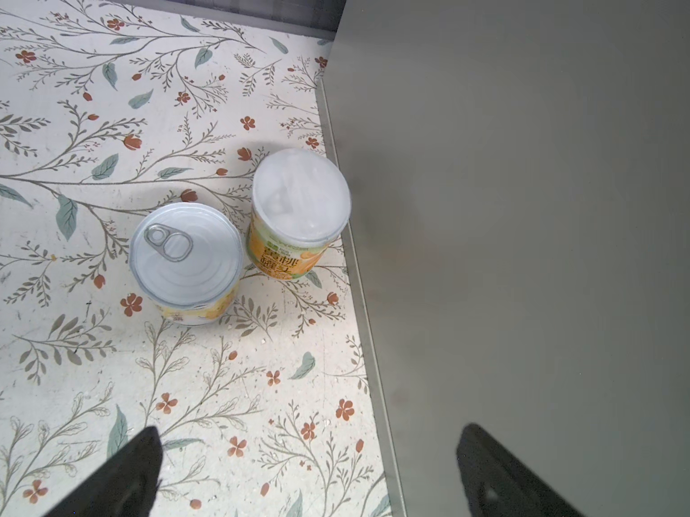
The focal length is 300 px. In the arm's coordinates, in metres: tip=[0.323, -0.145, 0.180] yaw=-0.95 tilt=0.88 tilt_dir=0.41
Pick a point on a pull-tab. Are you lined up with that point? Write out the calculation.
Pull-tab: at (158, 232)
Going straight down, the gripper lands at: (256, 419)
Error right in the picture: about -0.081 m
Error up in the picture: about 0.116 m
Picture right, in the arm's axes = (cos(yaw), sin(yaw)) = (cos(-0.95), sin(-0.95)) = (0.582, -0.813)
Picture up, in the arm's axes = (-sin(yaw), cos(yaw)) = (0.813, 0.582)
Move = error right * picture right + error up * picture up = -0.081 * (0.582, -0.813) + 0.116 * (0.813, 0.582) = (0.047, 0.133) m
Target = tip + move = (0.323, -0.145) + (0.047, 0.133) = (0.370, -0.012) m
Length of the move = sqrt(0.047^2 + 0.133^2) = 0.141 m
Lined up (within 0.02 m)? 0.141 >= 0.02, so no
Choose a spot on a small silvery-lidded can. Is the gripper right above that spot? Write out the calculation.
Small silvery-lidded can: at (185, 244)
Going straight down, the gripper lands at: (256, 419)
Error right in the picture: about -0.062 m
Error up in the picture: about 0.109 m
Picture right, in the arm's axes = (cos(yaw), sin(yaw)) = (cos(-0.95), sin(-0.95)) = (0.582, -0.813)
Picture up, in the arm's axes = (-sin(yaw), cos(yaw)) = (0.813, 0.582)
Move = error right * picture right + error up * picture up = -0.062 * (0.582, -0.813) + 0.109 * (0.813, 0.582) = (0.053, 0.114) m
Target = tip + move = (0.323, -0.145) + (0.053, 0.114) = (0.376, -0.031) m
Length of the move = sqrt(0.053^2 + 0.114^2) = 0.126 m
Lined up (within 0.02 m)? 0.126 >= 0.02, so no
